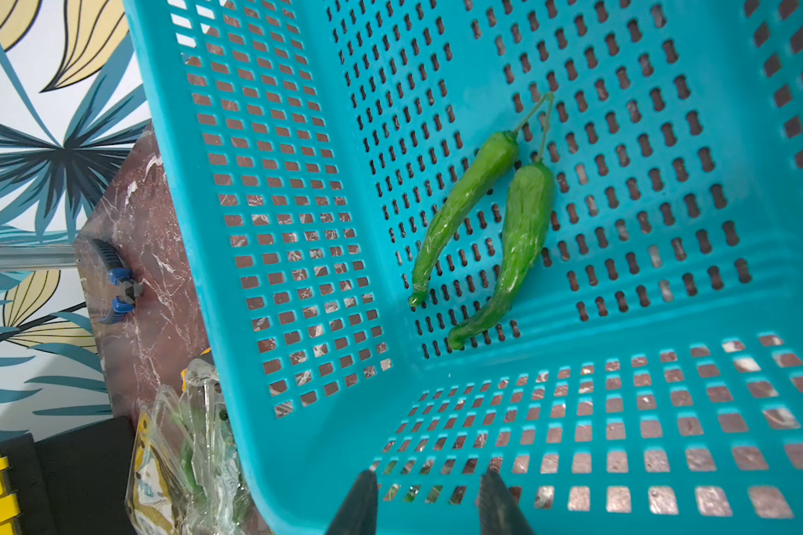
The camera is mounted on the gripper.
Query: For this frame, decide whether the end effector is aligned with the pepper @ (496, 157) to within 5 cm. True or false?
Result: False
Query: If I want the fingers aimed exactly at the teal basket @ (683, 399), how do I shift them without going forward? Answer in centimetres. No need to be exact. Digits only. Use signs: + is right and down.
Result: [9, 0]
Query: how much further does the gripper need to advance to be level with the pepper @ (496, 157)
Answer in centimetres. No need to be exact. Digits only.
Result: 12
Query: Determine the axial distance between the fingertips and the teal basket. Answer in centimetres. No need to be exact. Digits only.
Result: 3
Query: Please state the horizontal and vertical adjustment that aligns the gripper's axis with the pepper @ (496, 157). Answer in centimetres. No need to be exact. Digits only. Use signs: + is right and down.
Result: [3, -7]
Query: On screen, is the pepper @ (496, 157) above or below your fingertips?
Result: Above
